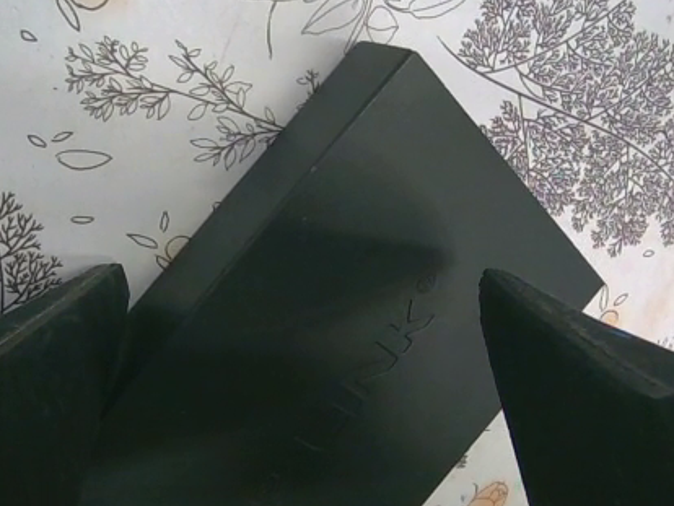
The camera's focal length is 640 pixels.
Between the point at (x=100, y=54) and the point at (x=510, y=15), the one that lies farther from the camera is the point at (x=510, y=15).
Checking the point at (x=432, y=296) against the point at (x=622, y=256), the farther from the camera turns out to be the point at (x=622, y=256).
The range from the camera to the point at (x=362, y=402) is 163mm.
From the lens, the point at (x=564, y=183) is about 204mm away.
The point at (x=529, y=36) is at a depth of 178mm.
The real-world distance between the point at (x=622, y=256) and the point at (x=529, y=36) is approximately 93mm.
